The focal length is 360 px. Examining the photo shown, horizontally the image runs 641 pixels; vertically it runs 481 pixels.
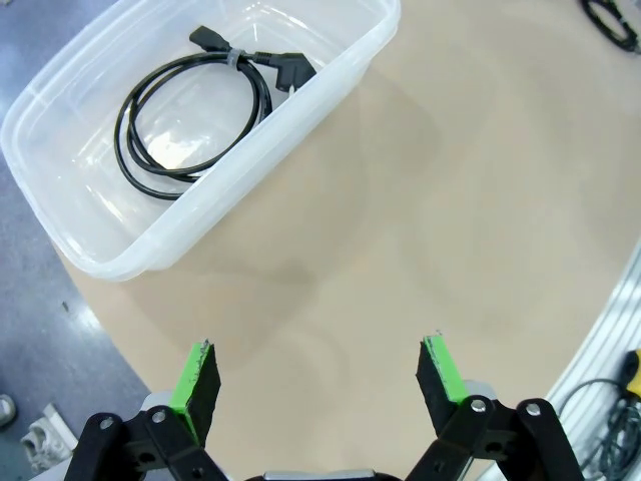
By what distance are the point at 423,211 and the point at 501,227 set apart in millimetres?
88

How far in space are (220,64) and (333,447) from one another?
0.399 metres

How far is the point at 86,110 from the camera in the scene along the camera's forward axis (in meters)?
0.298

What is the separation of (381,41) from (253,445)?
36.3 centimetres

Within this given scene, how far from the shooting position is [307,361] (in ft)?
1.011

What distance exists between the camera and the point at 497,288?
0.329 m

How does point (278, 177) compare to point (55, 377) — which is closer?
point (278, 177)

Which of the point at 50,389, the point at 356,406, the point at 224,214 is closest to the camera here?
the point at 356,406

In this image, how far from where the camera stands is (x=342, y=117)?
353mm

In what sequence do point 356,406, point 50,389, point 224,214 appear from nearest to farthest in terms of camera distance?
point 356,406 < point 224,214 < point 50,389

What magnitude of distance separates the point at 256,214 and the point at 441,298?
18.8cm

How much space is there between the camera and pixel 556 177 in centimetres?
35.7

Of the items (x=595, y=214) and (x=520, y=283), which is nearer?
(x=520, y=283)

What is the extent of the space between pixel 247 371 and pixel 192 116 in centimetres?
25.1

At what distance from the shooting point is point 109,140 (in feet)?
1.060

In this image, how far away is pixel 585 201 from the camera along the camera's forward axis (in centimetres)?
35.5

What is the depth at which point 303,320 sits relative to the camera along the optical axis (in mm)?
314

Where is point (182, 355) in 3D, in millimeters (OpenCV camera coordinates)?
(-124, 98, 302)

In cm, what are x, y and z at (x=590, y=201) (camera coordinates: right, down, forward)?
(33.2, -5.5, 35.6)

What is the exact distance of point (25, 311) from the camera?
3.735 feet

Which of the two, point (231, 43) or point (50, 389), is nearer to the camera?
point (231, 43)

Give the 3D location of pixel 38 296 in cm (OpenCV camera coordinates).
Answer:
(-114.6, 20.1, 115.6)

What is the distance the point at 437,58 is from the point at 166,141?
31.8cm
